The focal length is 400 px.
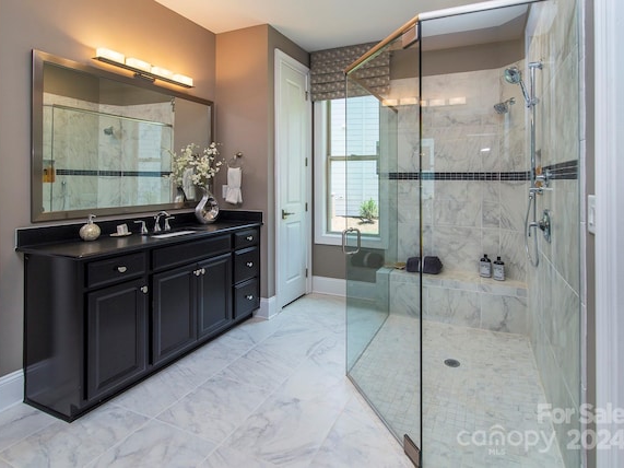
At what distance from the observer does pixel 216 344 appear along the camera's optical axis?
3.02m

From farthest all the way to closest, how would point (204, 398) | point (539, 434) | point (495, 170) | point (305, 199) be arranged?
point (305, 199)
point (495, 170)
point (204, 398)
point (539, 434)

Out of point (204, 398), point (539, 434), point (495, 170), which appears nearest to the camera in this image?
point (539, 434)

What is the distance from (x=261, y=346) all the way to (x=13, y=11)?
2560 mm

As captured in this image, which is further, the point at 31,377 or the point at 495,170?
the point at 495,170

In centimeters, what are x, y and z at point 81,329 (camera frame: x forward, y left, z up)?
(196, 116, -48)

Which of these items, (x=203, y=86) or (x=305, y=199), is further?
(x=305, y=199)

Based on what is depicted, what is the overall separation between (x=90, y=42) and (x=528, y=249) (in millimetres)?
3341

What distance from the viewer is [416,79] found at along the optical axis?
2662 millimetres

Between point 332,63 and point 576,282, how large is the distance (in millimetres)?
3370

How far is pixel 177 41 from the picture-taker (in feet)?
10.7

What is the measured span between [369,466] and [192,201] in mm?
2549

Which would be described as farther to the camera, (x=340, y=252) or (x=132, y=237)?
(x=340, y=252)

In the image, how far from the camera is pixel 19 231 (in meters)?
2.14

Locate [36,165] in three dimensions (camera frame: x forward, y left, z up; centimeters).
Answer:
(223, 158, 39)

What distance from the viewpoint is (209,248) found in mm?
2920

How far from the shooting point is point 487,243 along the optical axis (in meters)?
3.54

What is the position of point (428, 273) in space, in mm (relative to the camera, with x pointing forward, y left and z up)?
(3561, -1039, -354)

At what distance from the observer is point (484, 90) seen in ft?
11.6

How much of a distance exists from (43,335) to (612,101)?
2.64m

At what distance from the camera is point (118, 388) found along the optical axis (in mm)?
2213

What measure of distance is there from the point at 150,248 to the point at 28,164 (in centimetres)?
80

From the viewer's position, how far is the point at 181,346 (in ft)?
8.74
